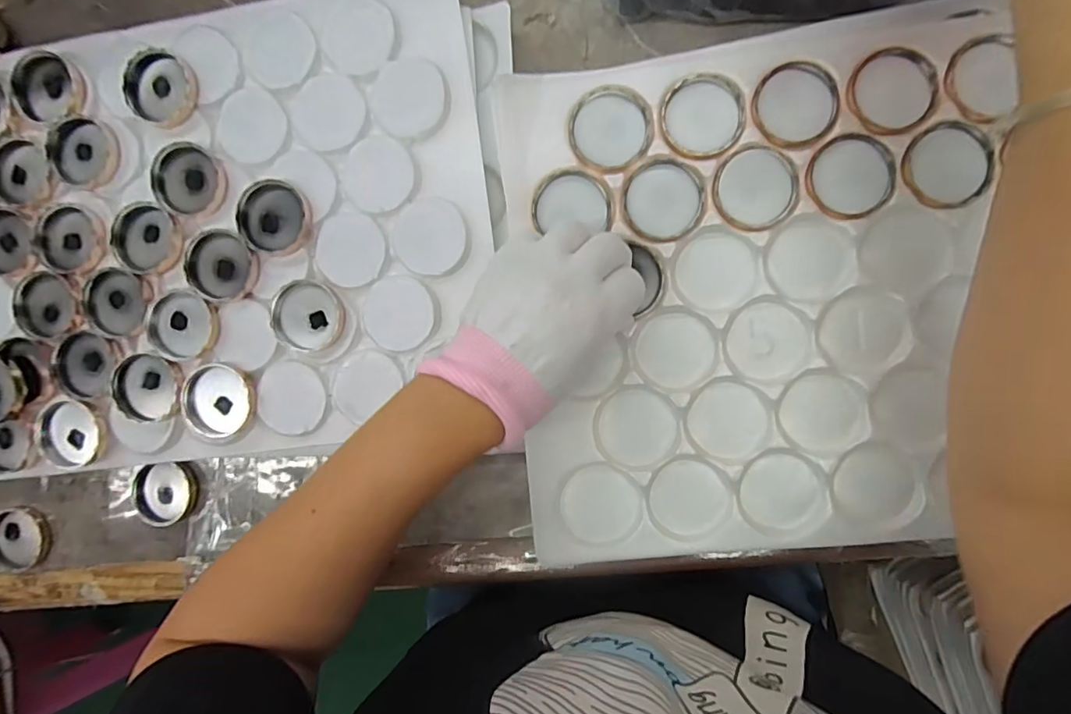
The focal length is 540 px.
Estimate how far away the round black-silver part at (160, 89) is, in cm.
36.7
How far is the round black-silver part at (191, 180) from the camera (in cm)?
36.6
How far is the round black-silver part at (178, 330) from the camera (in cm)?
37.7
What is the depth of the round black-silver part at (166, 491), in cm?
40.8
